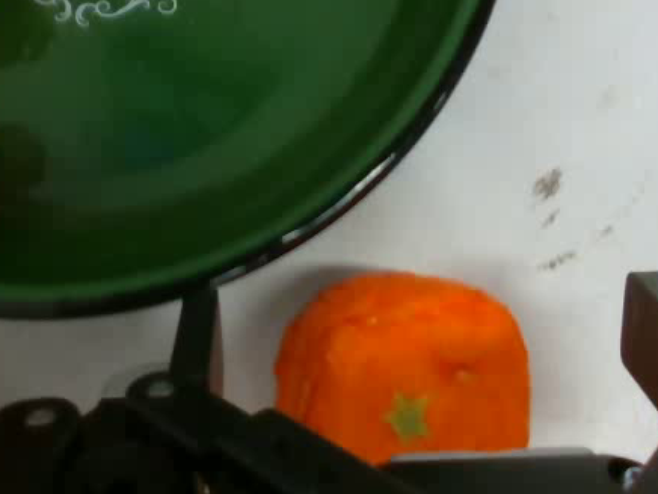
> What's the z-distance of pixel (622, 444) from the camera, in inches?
9 in
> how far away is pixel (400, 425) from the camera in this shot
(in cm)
18 cm
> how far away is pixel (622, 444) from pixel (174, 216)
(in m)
0.12 m
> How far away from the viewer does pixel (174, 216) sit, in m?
0.22 m
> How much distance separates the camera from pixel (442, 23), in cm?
22 cm
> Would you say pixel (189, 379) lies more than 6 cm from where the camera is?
Yes
